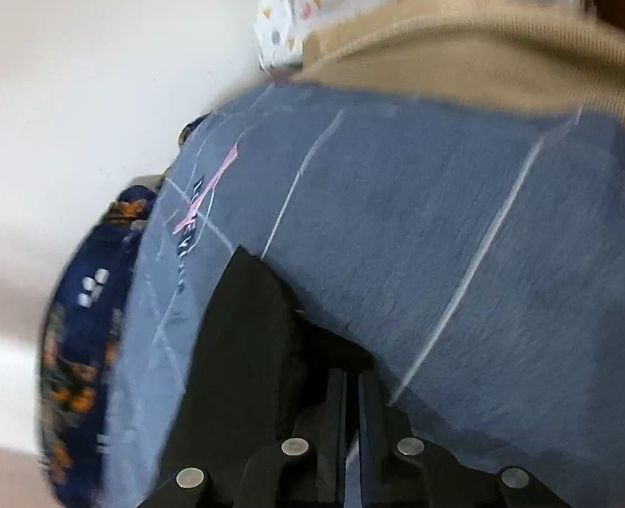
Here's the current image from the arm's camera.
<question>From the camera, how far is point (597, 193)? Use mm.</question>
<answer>The depth is 79 millimeters.</answer>
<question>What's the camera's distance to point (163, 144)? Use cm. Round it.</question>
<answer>Maybe 60 centimeters.</answer>
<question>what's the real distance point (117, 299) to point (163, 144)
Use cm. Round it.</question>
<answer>Straight line: 30 centimeters.</answer>
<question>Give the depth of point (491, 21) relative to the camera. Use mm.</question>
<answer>It's 218 millimeters away.</answer>
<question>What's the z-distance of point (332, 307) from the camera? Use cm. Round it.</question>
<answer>It's roughly 15 centimeters from the lens.</answer>
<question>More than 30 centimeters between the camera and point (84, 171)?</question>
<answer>Yes</answer>
